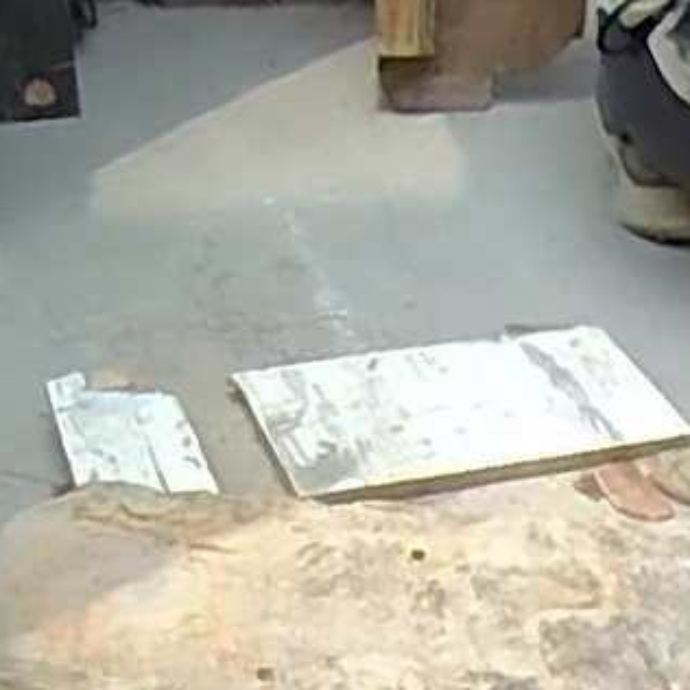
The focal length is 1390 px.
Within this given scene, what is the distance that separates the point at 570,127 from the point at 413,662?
0.825m

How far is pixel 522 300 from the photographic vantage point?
1.078 m

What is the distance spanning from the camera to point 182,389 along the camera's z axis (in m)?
0.980

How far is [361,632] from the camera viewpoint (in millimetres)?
669

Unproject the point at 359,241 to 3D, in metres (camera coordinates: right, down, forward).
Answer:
(0.012, -0.086, 1.166)

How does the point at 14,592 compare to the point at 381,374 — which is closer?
the point at 14,592

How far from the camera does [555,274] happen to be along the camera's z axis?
1.120 m

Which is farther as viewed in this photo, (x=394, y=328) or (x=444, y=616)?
(x=394, y=328)

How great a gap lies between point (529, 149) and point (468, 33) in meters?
0.134

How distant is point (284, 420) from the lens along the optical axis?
90.9 cm

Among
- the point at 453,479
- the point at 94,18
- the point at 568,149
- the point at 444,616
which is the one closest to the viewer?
the point at 444,616

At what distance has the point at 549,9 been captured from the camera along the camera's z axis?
1.420m

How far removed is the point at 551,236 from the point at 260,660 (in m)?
0.605

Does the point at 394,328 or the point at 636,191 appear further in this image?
the point at 636,191

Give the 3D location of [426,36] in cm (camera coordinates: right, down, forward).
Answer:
(7.8, -29.3, 133.8)

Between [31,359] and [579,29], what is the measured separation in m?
0.668

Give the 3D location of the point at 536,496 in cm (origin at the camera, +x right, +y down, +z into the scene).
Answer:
(12.1, 9.6, 87.0)

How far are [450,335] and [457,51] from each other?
1.436 ft

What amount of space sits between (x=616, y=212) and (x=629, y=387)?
29.7cm

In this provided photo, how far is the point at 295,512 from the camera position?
0.754 m

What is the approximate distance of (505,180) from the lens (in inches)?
50.42

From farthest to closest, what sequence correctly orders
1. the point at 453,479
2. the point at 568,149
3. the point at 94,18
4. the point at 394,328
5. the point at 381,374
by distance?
the point at 94,18
the point at 568,149
the point at 394,328
the point at 381,374
the point at 453,479

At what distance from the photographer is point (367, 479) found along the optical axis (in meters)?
0.862
